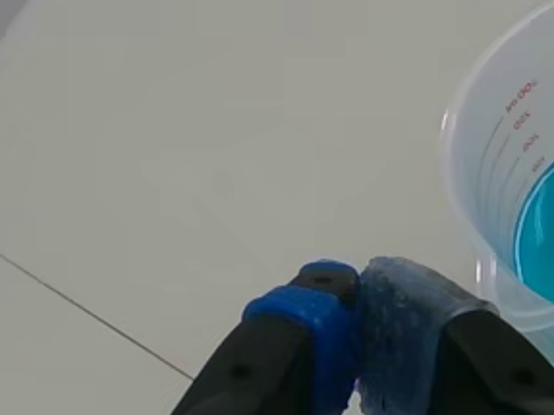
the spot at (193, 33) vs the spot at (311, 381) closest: the spot at (311, 381)
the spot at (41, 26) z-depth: 0.46 m
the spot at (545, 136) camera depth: 0.23 m
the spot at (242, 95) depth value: 0.36 m
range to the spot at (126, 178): 0.37 m
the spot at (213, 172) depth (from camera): 0.35 m
